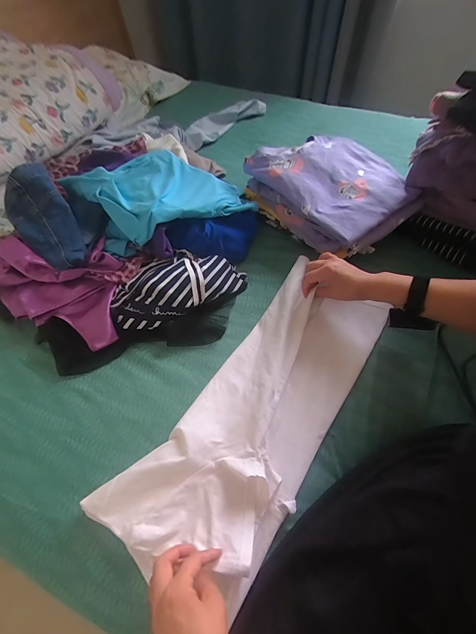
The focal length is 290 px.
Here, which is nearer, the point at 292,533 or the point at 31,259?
the point at 292,533

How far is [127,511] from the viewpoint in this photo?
1.342 feet

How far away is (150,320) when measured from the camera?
1.801 feet

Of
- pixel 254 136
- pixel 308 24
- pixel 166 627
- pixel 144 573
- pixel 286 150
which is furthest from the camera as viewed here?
pixel 308 24

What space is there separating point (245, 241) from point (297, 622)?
2.055 ft

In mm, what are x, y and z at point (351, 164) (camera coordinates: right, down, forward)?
(255, -341, 655)

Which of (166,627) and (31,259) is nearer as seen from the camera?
(166,627)

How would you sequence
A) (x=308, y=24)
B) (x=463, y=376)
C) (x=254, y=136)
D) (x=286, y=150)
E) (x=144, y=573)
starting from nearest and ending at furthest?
(x=144, y=573) → (x=463, y=376) → (x=286, y=150) → (x=254, y=136) → (x=308, y=24)

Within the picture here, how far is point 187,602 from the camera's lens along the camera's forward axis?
0.29 meters

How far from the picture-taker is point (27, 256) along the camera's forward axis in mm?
567

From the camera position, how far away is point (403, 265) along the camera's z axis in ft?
2.27

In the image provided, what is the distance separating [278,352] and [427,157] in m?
0.52

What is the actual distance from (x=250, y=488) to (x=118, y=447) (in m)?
0.22

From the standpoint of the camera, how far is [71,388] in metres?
0.52

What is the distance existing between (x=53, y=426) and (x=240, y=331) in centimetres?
36.0

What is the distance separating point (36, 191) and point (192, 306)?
0.40m

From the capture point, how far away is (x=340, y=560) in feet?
1.12

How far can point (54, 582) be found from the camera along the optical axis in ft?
1.36

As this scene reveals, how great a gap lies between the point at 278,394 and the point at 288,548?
205 mm

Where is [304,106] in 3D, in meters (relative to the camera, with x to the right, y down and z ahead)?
(0.245, -0.775, 1.075)

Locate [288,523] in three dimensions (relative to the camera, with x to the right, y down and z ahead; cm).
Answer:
(7.3, 30.2, 42.8)

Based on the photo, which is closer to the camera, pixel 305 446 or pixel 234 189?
pixel 305 446

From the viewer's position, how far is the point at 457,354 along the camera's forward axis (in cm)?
53.8
